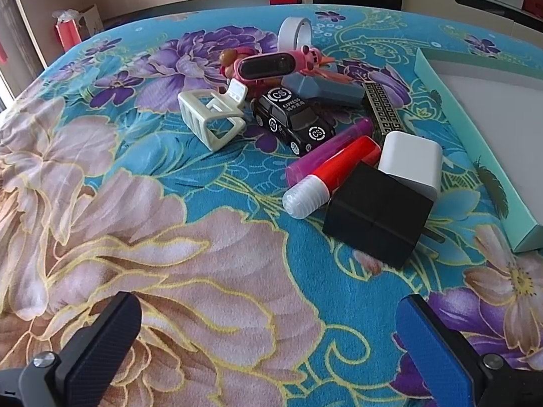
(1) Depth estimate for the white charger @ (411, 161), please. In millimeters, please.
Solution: The camera is 174 mm from the white charger @ (411, 161).
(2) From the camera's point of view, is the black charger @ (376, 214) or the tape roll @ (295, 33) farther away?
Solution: The tape roll, it's more distant.
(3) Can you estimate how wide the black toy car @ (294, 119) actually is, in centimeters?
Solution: Probably around 3.3 cm.
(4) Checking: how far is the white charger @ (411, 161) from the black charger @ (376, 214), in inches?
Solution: Just about 2.1 in.
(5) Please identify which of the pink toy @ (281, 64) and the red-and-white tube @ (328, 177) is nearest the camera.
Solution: The red-and-white tube is closer to the camera.
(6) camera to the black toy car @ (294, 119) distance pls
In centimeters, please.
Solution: Somewhere near 21.0 cm.
